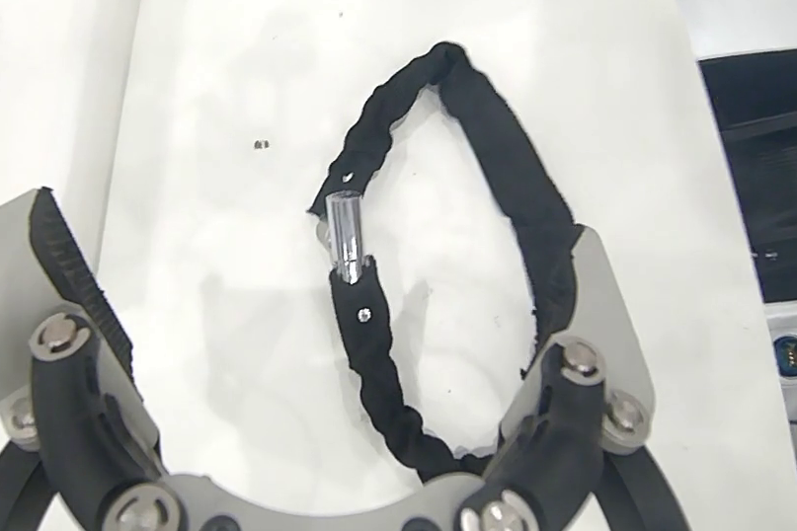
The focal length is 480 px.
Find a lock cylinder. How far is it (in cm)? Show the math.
Location: (348, 232)
Endpoints: (342, 190), (348, 283)
Size in the image = √((348 - 342)² + (283 - 190)²) = 93 px
Actual size ≈ 5.0 cm
Distance from the camera = focal length × actual size / size in the image = 480 × 5.0 / 93 = 25.8 cm
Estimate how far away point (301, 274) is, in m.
0.280
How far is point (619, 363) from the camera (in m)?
0.086
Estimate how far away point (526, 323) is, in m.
0.271
